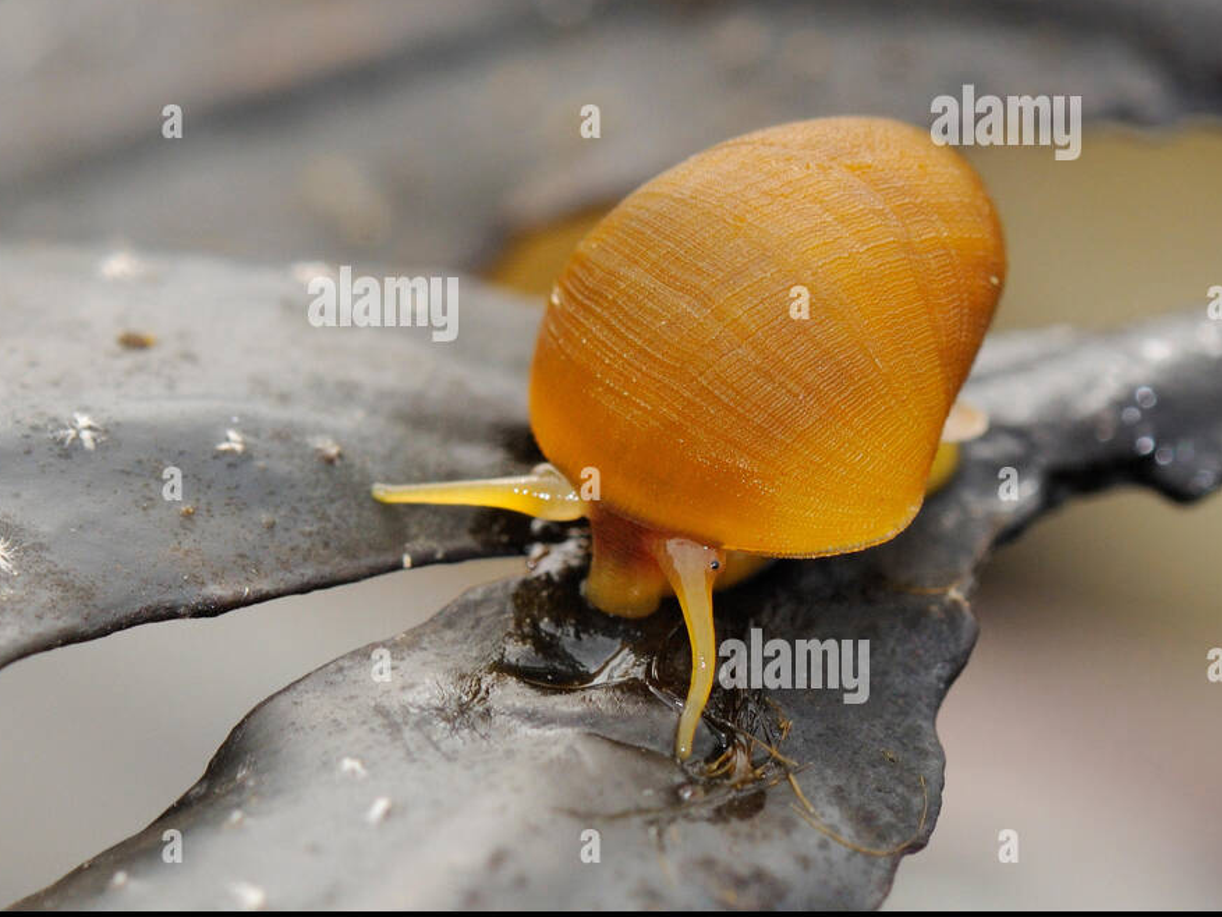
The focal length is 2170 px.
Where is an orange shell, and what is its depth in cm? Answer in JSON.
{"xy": [753, 370], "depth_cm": 5.1}
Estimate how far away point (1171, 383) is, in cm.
6.2
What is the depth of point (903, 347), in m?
0.052
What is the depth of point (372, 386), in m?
0.060
